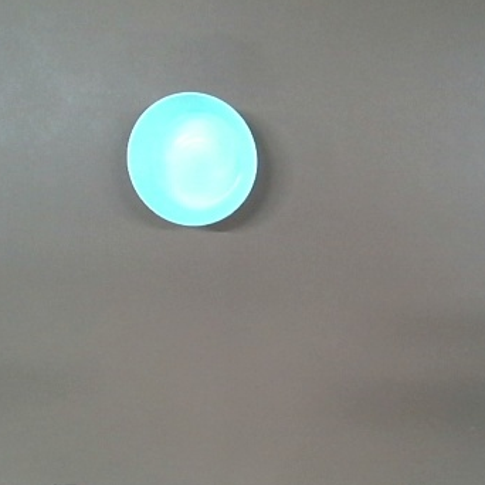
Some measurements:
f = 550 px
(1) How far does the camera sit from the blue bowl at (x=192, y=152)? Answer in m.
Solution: It's about 0.541 m away.
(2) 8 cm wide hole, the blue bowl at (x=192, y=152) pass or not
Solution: no
